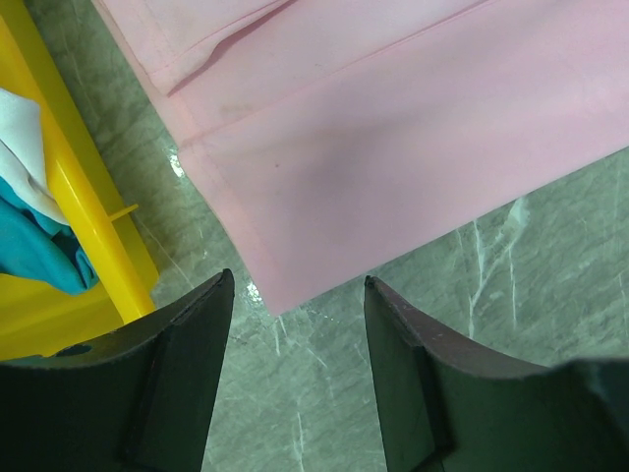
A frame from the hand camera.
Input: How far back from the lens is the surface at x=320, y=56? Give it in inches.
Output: 8.2 inches
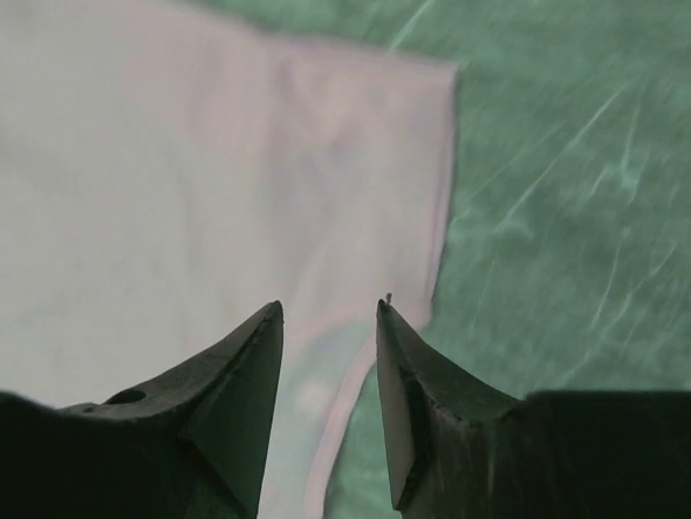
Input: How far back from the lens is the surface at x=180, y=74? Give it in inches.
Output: 10.3 inches
